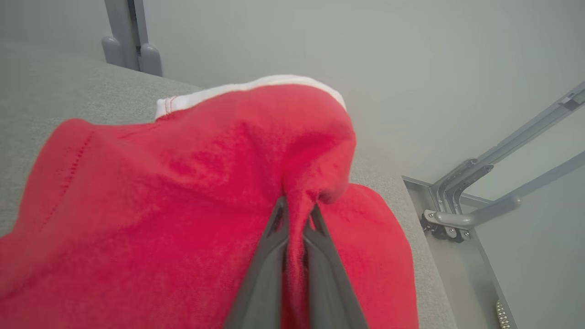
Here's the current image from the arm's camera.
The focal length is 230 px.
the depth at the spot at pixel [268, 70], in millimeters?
509mm

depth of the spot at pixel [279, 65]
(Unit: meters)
0.497m

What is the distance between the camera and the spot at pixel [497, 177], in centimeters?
68.2cm

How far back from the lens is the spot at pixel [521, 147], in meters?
0.598m

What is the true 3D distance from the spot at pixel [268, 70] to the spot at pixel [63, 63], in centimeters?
35.6cm

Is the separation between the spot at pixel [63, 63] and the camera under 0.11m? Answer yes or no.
no

